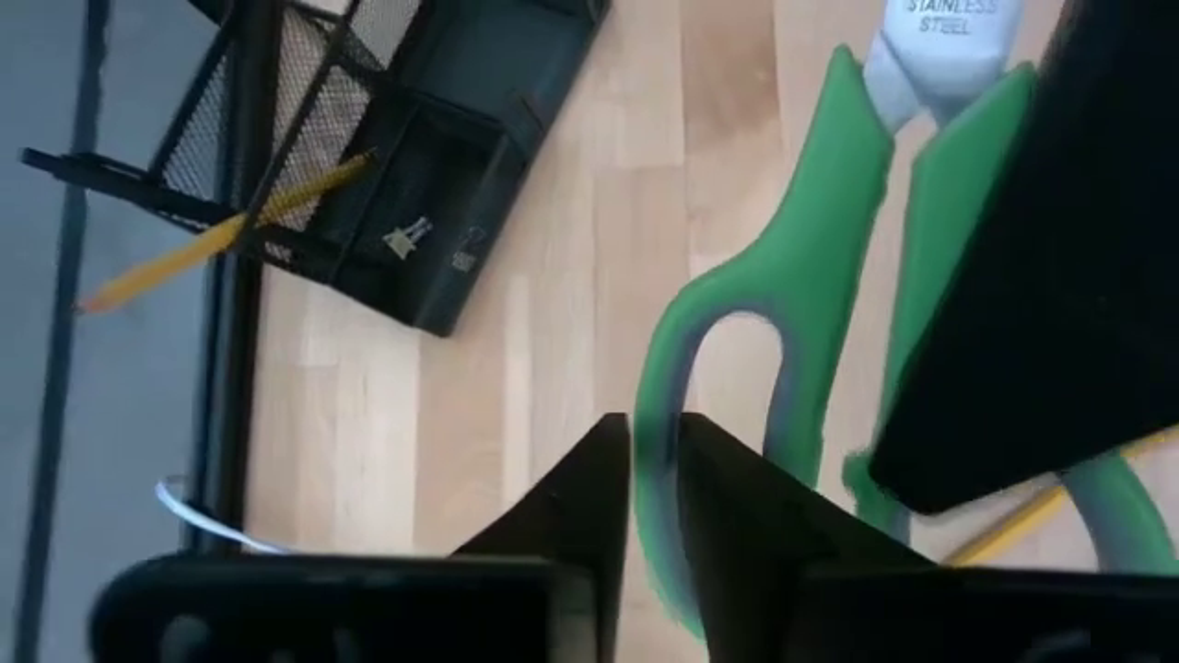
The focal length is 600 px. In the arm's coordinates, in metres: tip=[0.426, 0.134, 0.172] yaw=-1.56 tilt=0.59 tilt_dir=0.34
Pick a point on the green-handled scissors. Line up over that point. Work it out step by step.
Green-handled scissors: pixel (811, 240)
Where the gripper would land: (700, 453)
Gap right in the image ≈ 0.027 m
Gap up in the image ≈ 0.028 m
Image right, in the arm's axes = (cos(yaw), sin(yaw)) = (cos(-1.56), sin(-1.56)) = (0.011, -1.000)
Image up, in the arm's axes = (-sin(yaw), cos(yaw)) = (1.000, 0.011)
Move = gap right * image right + gap up * image up = 0.027 * (0.011, -1.000) + 0.028 * (1.000, 0.011) = (0.028, -0.027) m
New position = tip + move = (0.426, 0.134) + (0.028, -0.027) = (0.454, 0.107) m
Distance to move = sqrt(0.028^2 + (-0.027)^2) = 0.039 m
Lined up before the move (within 0.02 m)? 0.039 >= 0.02, so no
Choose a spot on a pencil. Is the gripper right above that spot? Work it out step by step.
Pencil: pixel (221, 231)
Where the gripper would land: (700, 453)
Gap right in the image ≈ -0.167 m
Gap up in the image ≈ 0.081 m
Image right, in the arm's axes = (cos(yaw), sin(yaw)) = (cos(-1.56), sin(-1.56)) = (0.011, -1.000)
Image up, in the arm's axes = (-sin(yaw), cos(yaw)) = (1.000, 0.011)
Move = gap right * image right + gap up * image up = -0.167 * (0.011, -1.000) + 0.081 * (1.000, 0.011) = (0.079, 0.168) m
New position = tip + move = (0.426, 0.134) + (0.079, 0.168) = (0.505, 0.302) m
Distance to move = sqrt(0.079^2 + 0.168^2) = 0.186 m
Lined up (within 0.02 m)? 0.186 >= 0.02, so no
